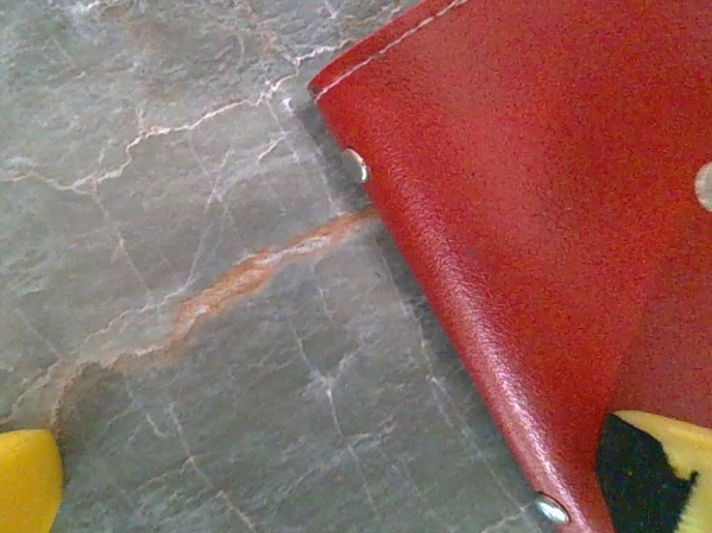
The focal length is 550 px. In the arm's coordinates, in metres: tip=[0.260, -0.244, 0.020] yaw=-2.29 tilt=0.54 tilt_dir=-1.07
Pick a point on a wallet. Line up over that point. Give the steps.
Wallet: pixel (554, 129)
Going straight down, the gripper lands at: (317, 426)
Offset right in the picture ≈ 0.035 m
Offset up in the picture ≈ 0.051 m
Picture right, in the arm's axes = (cos(yaw), sin(yaw)) = (cos(-2.29), sin(-2.29)) = (-0.659, -0.752)
Picture up, in the arm's axes = (-sin(yaw), cos(yaw)) = (0.752, -0.659)
Move = offset right * picture right + offset up * picture up = 0.035 * (-0.659, -0.752) + 0.051 * (0.752, -0.659) = (0.015, -0.060) m
Goal = tip + move = (0.260, -0.244) + (0.015, -0.060) = (0.275, -0.304) m
Distance to move = sqrt(0.015^2 + (-0.060)^2) = 0.062 m
Lined up before moving (within 0.02 m)? 0.062 >= 0.02, so no
